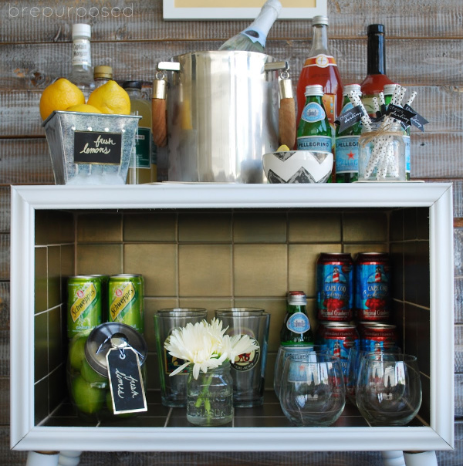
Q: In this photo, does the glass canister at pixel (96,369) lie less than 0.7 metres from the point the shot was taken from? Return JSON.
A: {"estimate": false}
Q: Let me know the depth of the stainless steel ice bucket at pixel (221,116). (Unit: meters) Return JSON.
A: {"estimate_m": 1.43}
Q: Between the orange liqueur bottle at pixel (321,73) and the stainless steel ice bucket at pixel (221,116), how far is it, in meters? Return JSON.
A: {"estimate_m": 0.24}
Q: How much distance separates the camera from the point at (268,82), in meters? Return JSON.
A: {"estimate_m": 1.47}
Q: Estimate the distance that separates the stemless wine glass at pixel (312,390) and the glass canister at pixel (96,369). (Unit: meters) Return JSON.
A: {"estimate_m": 0.35}
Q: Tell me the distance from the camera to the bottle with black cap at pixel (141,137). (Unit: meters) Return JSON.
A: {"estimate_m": 1.53}
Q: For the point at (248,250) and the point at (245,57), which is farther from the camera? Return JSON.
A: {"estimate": "point at (248,250)"}
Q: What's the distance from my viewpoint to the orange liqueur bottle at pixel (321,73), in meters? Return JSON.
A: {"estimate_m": 1.56}
